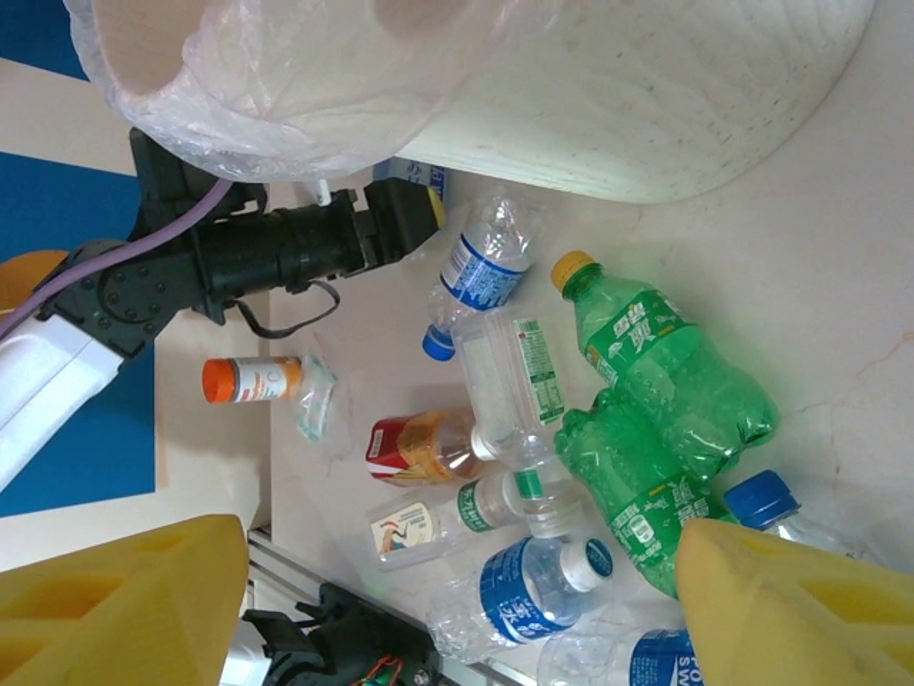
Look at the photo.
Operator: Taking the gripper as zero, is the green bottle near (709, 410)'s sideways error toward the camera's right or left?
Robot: right
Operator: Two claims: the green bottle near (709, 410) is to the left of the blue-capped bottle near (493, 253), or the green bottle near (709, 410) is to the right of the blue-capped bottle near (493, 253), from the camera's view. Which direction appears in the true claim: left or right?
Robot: right
